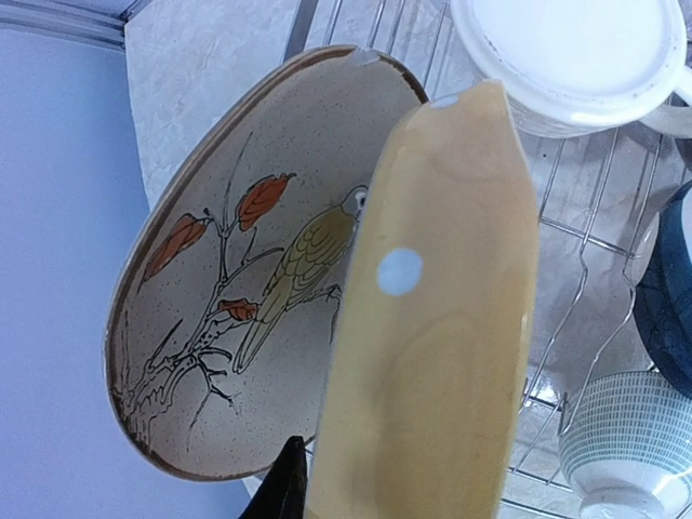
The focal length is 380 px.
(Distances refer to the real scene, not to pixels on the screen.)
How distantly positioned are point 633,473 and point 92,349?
42.2 centimetres

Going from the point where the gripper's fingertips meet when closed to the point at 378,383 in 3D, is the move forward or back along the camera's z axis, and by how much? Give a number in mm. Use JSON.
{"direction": "back", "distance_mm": 33}

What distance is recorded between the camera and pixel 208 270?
0.398 ft

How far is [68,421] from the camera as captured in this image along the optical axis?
260 mm

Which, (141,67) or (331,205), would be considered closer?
(331,205)

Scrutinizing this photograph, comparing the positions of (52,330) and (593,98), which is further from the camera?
(52,330)

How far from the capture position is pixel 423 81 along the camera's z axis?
0.237 m

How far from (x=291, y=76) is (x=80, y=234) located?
334 mm

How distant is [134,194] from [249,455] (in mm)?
344

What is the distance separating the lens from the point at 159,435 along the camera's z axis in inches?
4.34

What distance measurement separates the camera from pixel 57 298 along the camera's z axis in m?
0.284

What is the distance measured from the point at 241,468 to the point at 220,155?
13.8 cm

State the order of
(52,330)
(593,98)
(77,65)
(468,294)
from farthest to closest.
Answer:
(77,65) → (52,330) → (593,98) → (468,294)

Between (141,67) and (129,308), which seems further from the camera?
(141,67)

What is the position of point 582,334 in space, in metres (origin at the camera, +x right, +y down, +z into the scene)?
(0.159, 0.050, 0.222)

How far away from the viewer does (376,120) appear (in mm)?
150

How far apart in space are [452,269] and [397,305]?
0.037ft

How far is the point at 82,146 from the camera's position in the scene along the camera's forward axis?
33.2cm

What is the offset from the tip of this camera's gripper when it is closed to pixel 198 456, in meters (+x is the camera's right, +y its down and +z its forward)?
(-0.060, 0.027, 0.036)

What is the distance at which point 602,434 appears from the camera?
0.474ft

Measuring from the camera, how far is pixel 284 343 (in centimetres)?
17.5

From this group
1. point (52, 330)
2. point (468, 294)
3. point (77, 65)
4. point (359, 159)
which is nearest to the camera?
point (468, 294)

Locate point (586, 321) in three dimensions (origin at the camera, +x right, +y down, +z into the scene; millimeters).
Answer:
(160, 41, 220)

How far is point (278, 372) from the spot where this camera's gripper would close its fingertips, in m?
0.093

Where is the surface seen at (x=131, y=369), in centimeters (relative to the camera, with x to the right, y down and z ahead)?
(-6.2, 3.1, 9.6)

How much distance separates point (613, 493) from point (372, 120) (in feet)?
0.680

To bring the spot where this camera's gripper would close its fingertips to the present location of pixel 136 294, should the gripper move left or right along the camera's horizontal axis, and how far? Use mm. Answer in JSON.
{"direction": "left", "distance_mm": 56}
